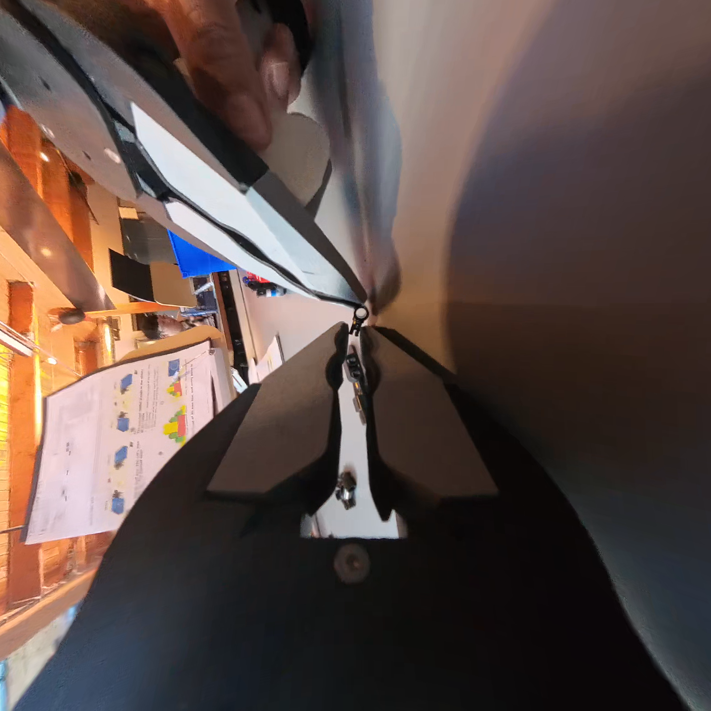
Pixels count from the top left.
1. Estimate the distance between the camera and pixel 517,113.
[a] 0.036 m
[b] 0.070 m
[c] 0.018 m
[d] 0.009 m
[b]
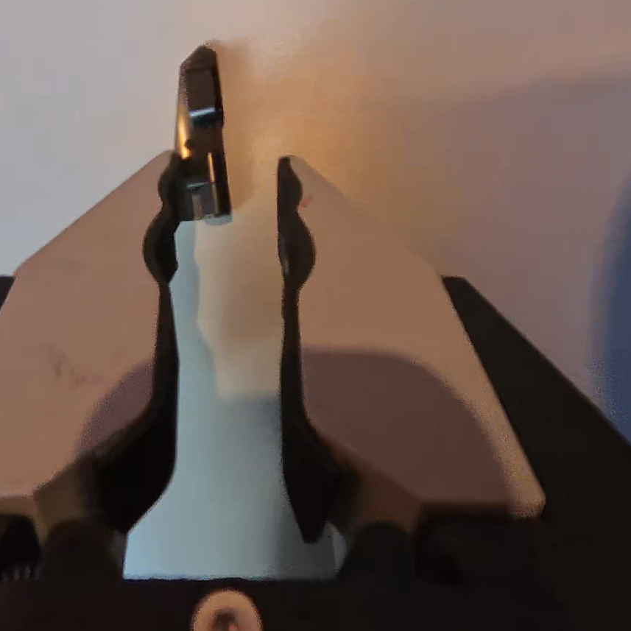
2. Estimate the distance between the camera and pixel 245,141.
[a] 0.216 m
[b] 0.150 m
[b]
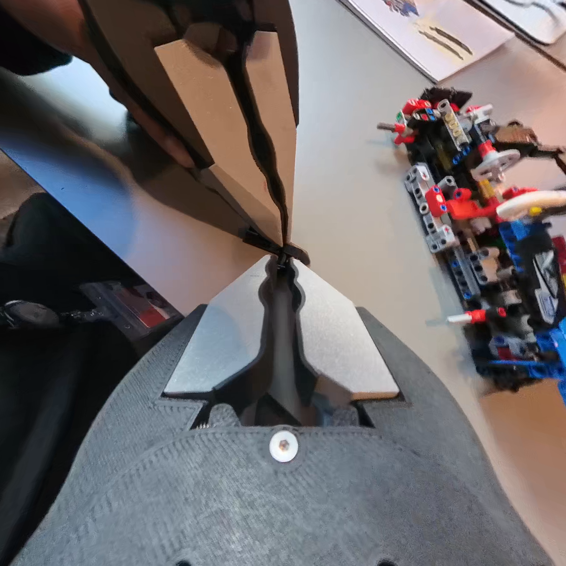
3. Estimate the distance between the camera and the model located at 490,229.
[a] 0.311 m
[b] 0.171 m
[b]
